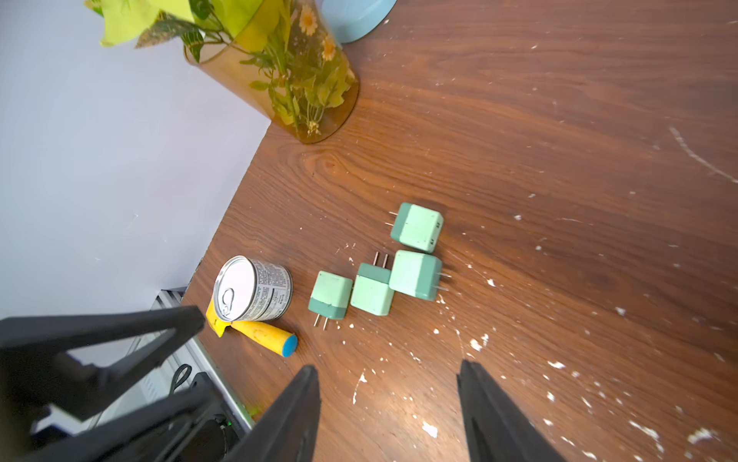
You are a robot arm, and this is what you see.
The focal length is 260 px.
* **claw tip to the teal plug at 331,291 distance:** 22.5 cm
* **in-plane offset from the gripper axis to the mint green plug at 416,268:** right by 3.7 cm, down by 6.5 cm
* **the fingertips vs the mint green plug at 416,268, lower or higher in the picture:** lower
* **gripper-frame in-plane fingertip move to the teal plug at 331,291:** left by 6.0 cm, down by 11.1 cm
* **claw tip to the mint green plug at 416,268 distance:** 18.2 cm
